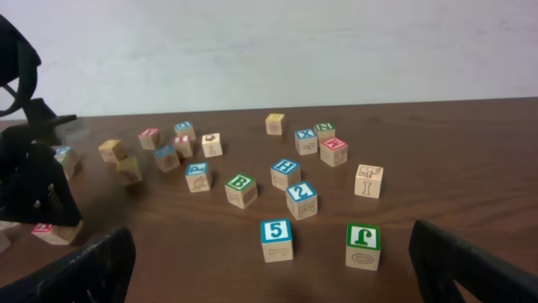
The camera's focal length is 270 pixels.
gripper aperture needed for the small cube at (368,177) (centimetres)? -> 2.8 cm
The small cube at (368,177) — how long is it (centimetres)? -> 3.9 cm
longest dimension the block at (363,245)
[centimetres] -> 4.1 cm
